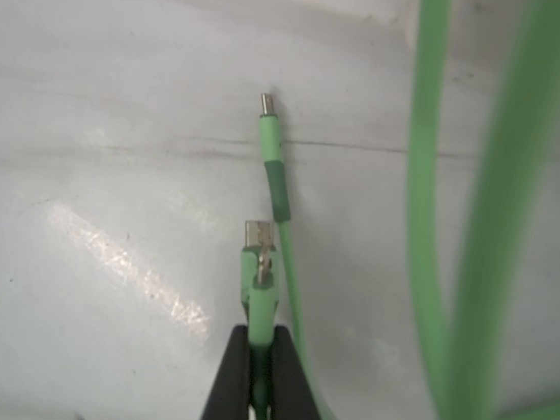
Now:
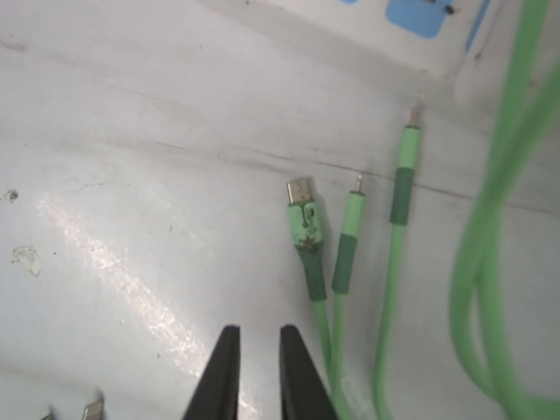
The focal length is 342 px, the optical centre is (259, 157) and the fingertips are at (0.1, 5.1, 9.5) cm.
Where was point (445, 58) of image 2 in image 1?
out of view
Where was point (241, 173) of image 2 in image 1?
[195, 166]
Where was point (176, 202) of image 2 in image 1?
[129, 207]
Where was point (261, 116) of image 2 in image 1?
[207, 100]
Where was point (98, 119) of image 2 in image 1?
[34, 130]
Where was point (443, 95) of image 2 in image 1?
[395, 42]
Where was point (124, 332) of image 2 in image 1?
[96, 352]
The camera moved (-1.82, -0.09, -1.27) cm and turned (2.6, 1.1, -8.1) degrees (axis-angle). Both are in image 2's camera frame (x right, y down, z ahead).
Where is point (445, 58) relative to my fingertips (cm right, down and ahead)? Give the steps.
Same point in image 1: out of view, so can't triangulate
Depth ≈ 9.7 cm
Right of the camera ≈ 5.3 cm
Down from the camera ≈ -2.6 cm
Offset = (right, down, depth) - fingertips = (5.3, -2.6, 9.7) - (0.1, 5.1, 9.5) = (5.2, -7.7, 0.2) cm
Would the fingertips close on that exact spot? no
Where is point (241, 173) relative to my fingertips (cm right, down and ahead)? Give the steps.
Same point in image 1: (195, 166)
Lens distortion: small
With the camera's turn undone = (195, 166) rotated by (-2.6, -1.1, 8.1) degrees = (186, 172)
Shift in x = 186 - 241 = -55 px
Pixels from centre = 186 - 259 = -73 px
Depth = (focal length · move right - pixels from centre · move ahead) / shift = (342 · (-1.82) - (-73) · (-1.27)) / (-55) = (-622.44 - 92.71) / (-55) = -715.15 / (-55) = 13.0 cm
Right of the camera = (x - centre x) · depth / focal length = (241 - 259) · 13.0 / 342 = -0.7 cm
Down from the camera = (y - centre y) · depth / focal length = (173 - 157) · 13.0 / 342 = 0.6 cm
Offset = (right, down, depth) - fingertips = (-0.7, 0.6, 13.0) - (0.1, 5.1, 9.5) = (-0.8, -4.5, 3.5) cm
Would the fingertips close on that exact spot? no
